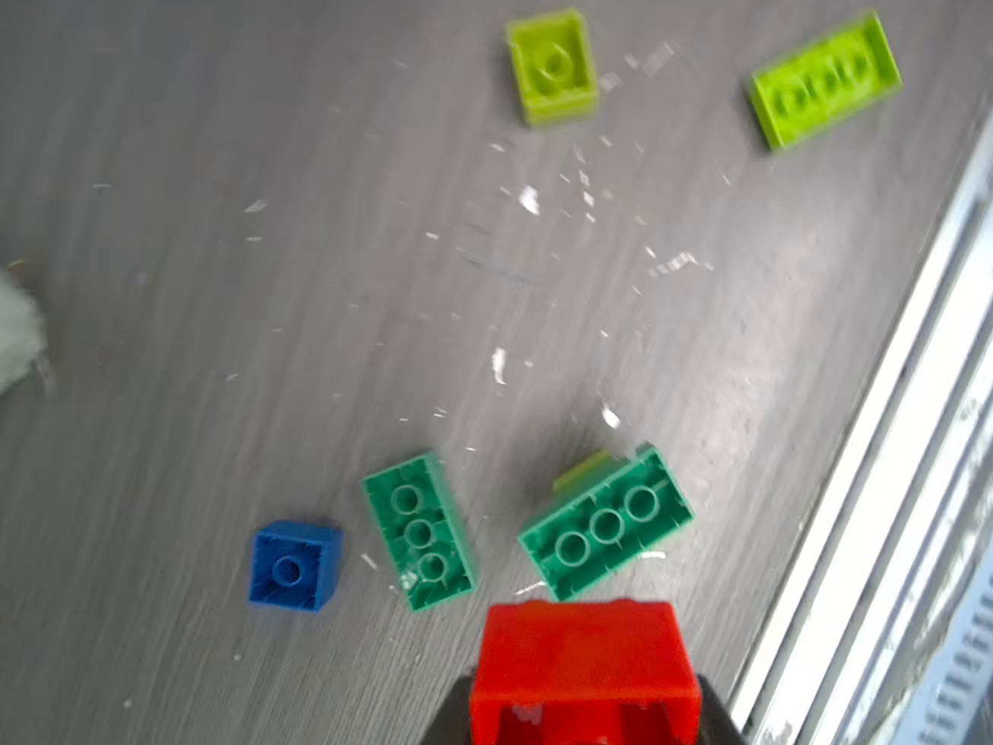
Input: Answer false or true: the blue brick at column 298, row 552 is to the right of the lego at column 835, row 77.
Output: false
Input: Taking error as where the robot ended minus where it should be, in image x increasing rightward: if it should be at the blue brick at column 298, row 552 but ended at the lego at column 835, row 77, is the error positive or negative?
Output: positive
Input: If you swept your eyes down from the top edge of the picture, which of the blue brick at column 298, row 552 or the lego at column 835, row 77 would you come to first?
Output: the lego
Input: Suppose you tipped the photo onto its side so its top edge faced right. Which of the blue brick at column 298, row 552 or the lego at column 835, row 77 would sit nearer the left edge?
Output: the blue brick
